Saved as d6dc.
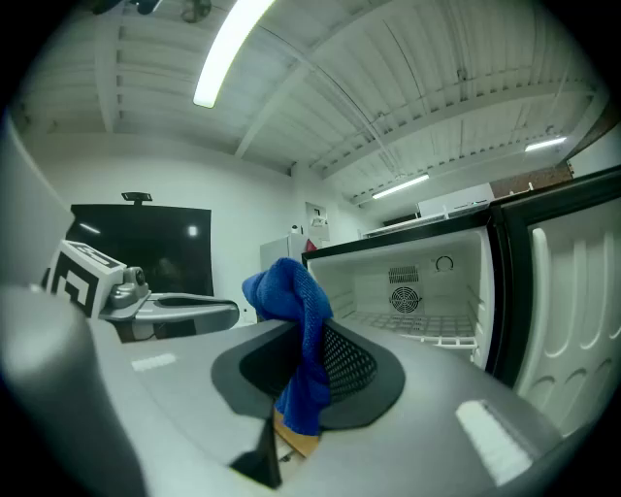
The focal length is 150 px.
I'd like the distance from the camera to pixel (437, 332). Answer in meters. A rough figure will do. roughly 0.2 meters
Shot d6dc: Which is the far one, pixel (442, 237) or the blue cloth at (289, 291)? pixel (442, 237)
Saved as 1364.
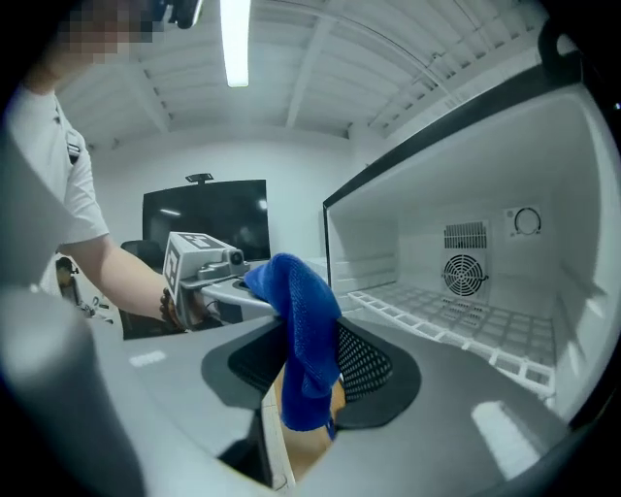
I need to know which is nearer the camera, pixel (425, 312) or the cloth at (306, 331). the cloth at (306, 331)
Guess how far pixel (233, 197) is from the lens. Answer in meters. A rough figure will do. roughly 1.2 meters
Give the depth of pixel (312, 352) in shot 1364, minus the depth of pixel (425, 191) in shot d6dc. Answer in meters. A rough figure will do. -2.7 meters
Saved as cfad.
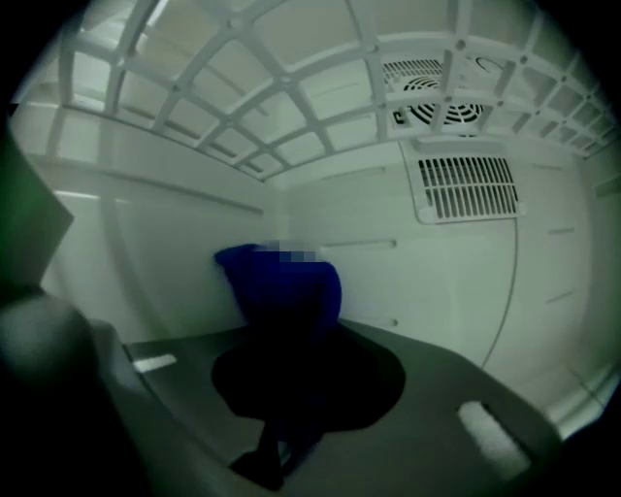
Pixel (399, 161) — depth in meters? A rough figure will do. roughly 0.1 meters
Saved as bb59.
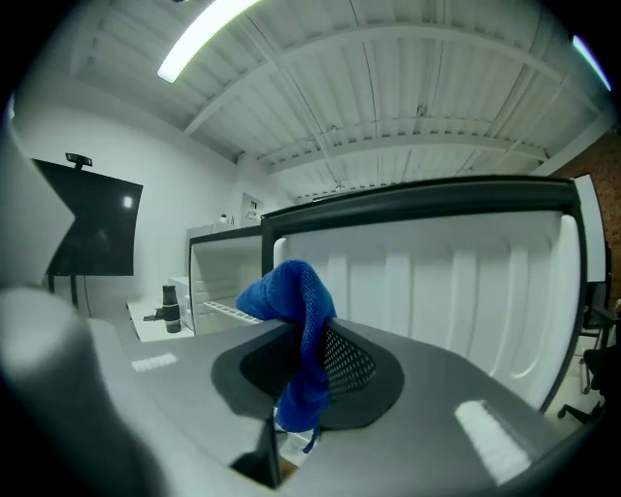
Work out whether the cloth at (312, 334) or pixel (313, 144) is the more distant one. pixel (313, 144)
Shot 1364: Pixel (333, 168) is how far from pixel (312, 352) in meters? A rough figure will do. roughly 2.1 meters
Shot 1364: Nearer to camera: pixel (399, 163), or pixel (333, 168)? pixel (399, 163)
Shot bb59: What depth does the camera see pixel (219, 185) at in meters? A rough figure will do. roughly 1.8 meters
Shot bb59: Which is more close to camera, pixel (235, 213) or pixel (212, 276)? pixel (212, 276)
